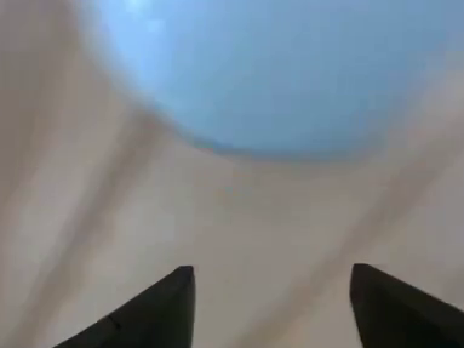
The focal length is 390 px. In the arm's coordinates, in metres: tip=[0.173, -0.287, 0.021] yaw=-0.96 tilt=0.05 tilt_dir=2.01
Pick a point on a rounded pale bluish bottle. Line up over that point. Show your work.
Rounded pale bluish bottle: at (287, 66)
Spot straight below the gripper: (269, 235)
Gap right in the image: about 0.004 m
Gap up in the image: about 0.057 m
Image right, in the arm's axes = (cos(yaw), sin(yaw)) = (cos(-0.96), sin(-0.96)) = (0.574, -0.819)
Image up, in the arm's axes = (-sin(yaw), cos(yaw)) = (0.819, 0.574)
Move = gap right * image right + gap up * image up = 0.004 * (0.574, -0.819) + 0.057 * (0.819, 0.574) = (0.049, 0.029) m
Goal = tip + move = (0.173, -0.287) + (0.049, 0.029) = (0.222, -0.258) m
Length of the move = sqrt(0.049^2 + 0.029^2) = 0.057 m
Lined up already (within 0.02 m)? 0.057 >= 0.02, so no
